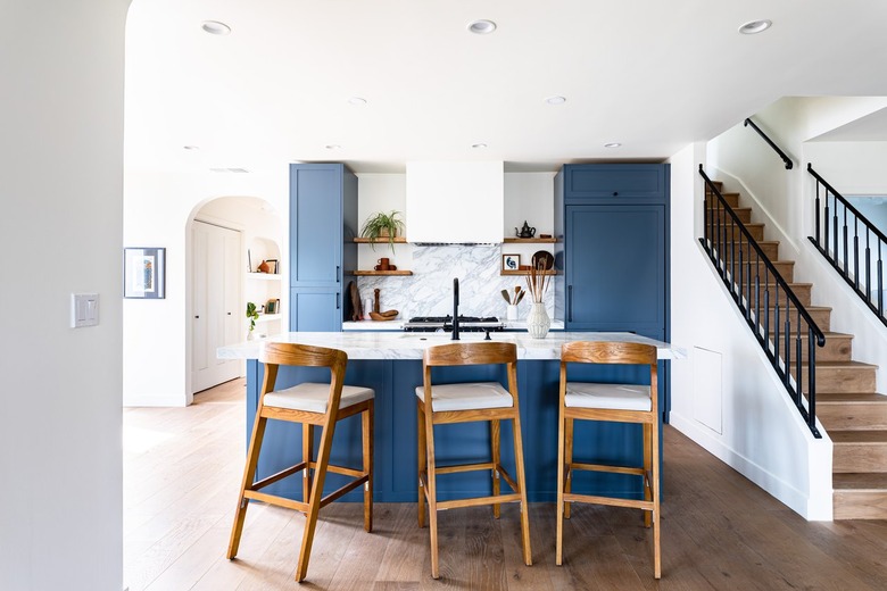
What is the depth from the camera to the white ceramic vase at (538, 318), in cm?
295.1
